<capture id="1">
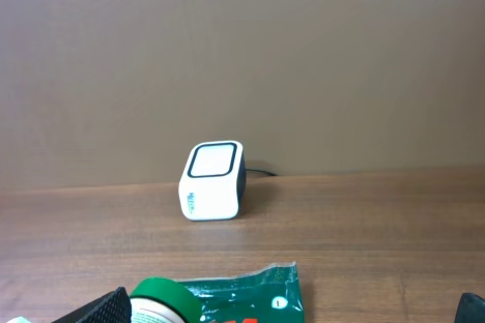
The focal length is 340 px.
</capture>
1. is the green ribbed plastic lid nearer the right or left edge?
Left
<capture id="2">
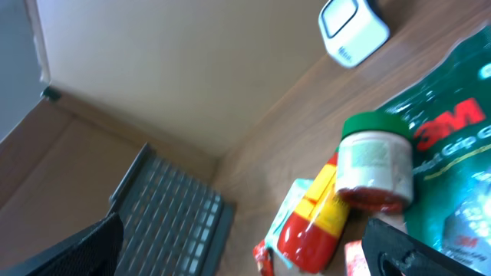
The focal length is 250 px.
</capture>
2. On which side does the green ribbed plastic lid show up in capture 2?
Right
